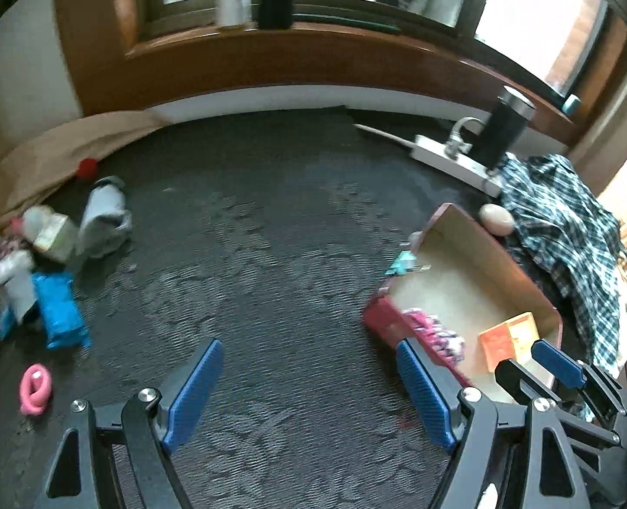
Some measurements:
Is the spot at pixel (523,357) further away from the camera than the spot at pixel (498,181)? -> No.
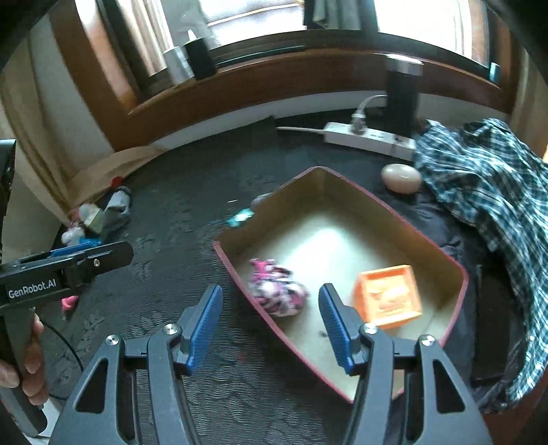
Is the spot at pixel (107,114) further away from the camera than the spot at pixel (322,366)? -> Yes.
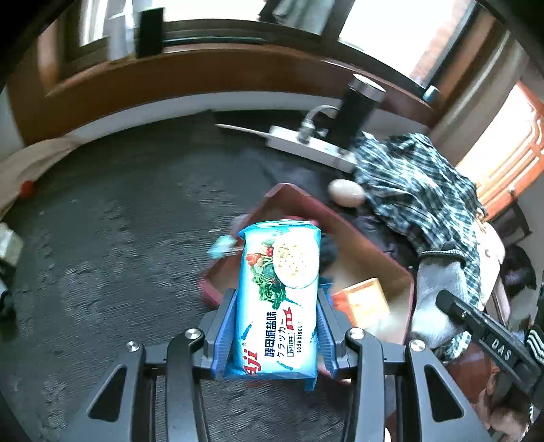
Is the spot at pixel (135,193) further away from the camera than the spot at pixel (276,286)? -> Yes.
